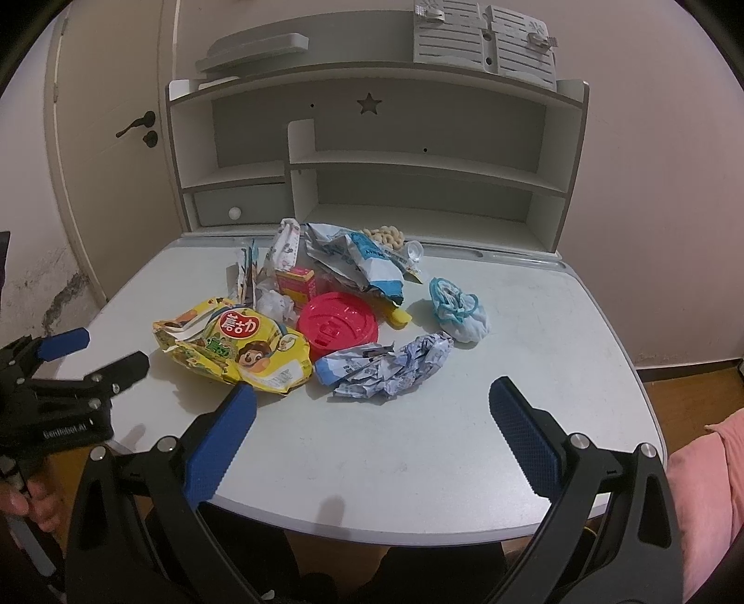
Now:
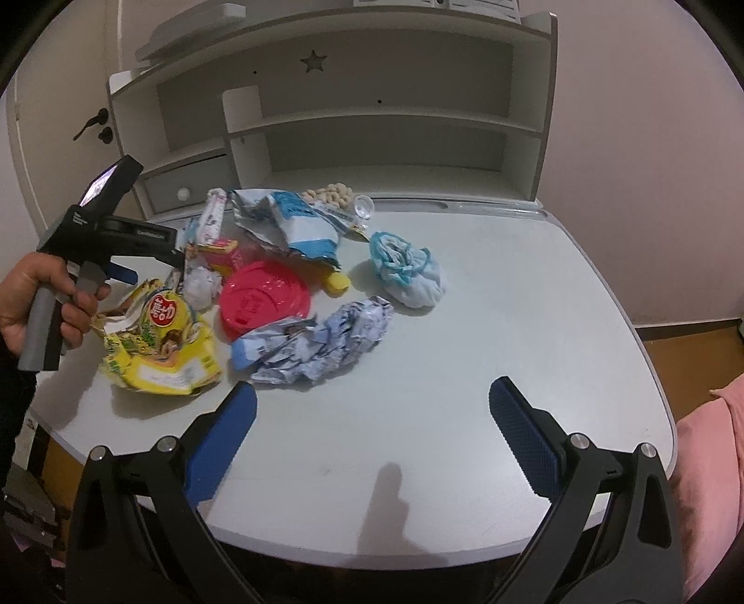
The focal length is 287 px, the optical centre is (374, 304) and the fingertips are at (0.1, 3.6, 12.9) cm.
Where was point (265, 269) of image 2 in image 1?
[341, 300]
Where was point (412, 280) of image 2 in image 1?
[464, 320]
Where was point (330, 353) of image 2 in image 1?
[406, 374]
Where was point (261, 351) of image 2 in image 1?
[347, 369]
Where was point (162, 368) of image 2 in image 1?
[251, 372]
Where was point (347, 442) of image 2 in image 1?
[418, 446]
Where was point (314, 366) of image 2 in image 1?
[393, 384]
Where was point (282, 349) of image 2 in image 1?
[365, 368]
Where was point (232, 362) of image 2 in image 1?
[317, 377]
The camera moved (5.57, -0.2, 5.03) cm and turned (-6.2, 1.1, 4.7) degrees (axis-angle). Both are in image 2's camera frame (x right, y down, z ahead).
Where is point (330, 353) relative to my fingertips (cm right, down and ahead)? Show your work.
Same point in image 1: (406, 374)
Lens distortion: small
With the camera's turn undone = (406, 374) rotated by (6.2, -1.1, -4.7) degrees = (404, 339)
Disparity in x = 404 - 330 = 74 px
Pixels from centre = 404 - 374 = 30 px
Depth = (focal length * move right - pixels from centre * move ahead) / disparity = (287 * 5.57 - 30 * 5.03) / 74 = (1598.59 - 150.9) / 74 = 1447.69 / 74 = 19.6 cm
Right of the camera = (x - centre x) * depth / focal length = (330 - 374) * 19.6 / 287 = -3.0 cm
Down from the camera = (y - centre y) * depth / focal length = (353 - 304) * 19.6 / 287 = 3.3 cm
Offset = (right, down, depth) - fingertips = (-3.0, 3.3, 19.6) - (0.1, 3.6, 12.9) = (-3.1, -0.3, 6.7) cm
Would the fingertips close on that exact spot? no
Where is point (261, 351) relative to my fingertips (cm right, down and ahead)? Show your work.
Same point in image 1: (347, 369)
Lens distortion: too large to triangulate
Depth ~ 19.0 cm
Right of the camera ~ -8.0 cm
Down from the camera ~ 3.3 cm
Offset = (right, down, depth) - fingertips = (-8.0, 3.3, 19.0) - (0.1, 3.6, 12.9) = (-8.1, -0.3, 6.1) cm
Would the fingertips close on that exact spot? no
